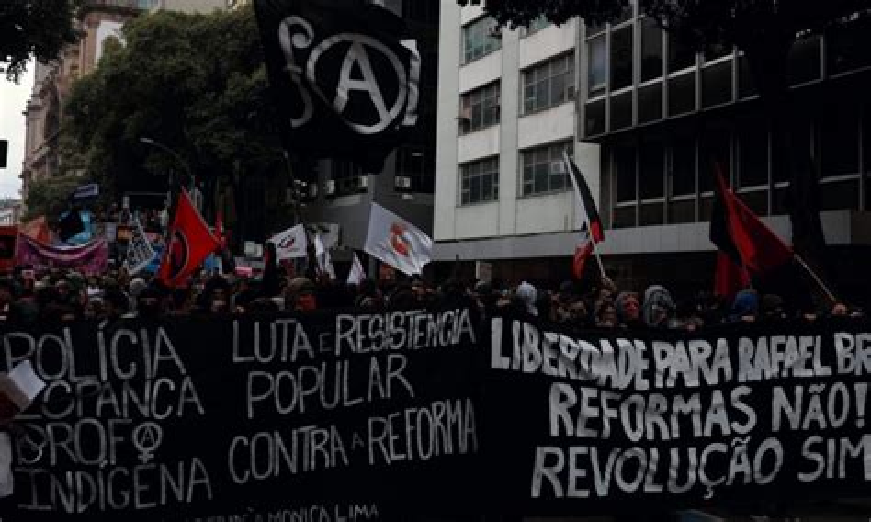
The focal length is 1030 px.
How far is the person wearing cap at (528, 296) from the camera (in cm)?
1157.4
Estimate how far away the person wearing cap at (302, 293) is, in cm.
903.1
